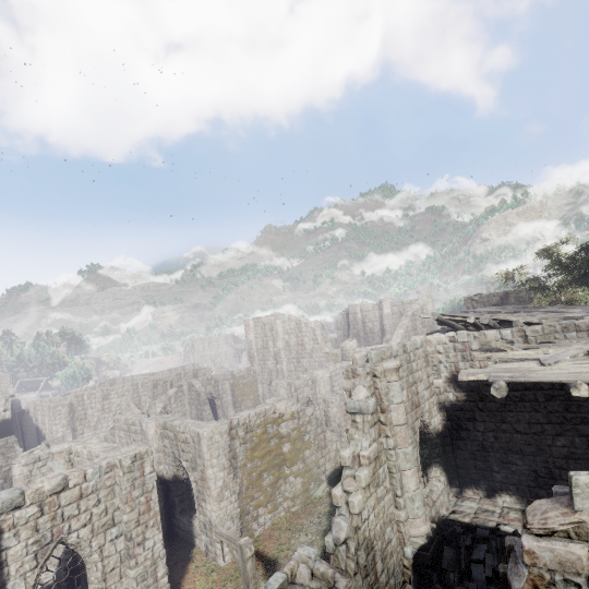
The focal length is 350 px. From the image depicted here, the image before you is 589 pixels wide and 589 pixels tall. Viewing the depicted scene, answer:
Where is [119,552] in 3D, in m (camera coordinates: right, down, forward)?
(-6.31, 9.43, 12.51)

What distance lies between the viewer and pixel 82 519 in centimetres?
1185

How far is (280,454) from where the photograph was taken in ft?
61.9

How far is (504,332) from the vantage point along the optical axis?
13.2 meters

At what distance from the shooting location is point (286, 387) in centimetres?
2665

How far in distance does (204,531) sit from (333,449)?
9.35m

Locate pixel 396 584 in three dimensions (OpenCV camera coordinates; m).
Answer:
(2.94, 8.35, 9.39)

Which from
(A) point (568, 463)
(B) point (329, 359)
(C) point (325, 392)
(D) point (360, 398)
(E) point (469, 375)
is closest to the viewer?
(E) point (469, 375)

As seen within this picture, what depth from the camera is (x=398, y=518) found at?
9867 mm

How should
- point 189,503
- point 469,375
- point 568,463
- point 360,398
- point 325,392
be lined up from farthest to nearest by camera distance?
point 325,392 → point 189,503 → point 568,463 → point 360,398 → point 469,375

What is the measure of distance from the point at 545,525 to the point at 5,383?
53.1 meters

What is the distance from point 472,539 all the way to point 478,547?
1.28ft

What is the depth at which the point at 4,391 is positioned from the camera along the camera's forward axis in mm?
42438

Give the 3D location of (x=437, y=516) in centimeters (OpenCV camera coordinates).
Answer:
(549, 853, 1256)

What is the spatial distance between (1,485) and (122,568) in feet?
47.1

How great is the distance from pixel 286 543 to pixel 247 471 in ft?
12.2

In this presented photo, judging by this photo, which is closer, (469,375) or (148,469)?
(469,375)

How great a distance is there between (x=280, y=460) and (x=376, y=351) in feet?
37.3

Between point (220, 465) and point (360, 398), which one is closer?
point (360, 398)

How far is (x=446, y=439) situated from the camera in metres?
14.3

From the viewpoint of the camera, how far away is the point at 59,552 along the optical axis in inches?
664

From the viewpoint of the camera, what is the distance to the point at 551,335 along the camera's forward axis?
1236 cm
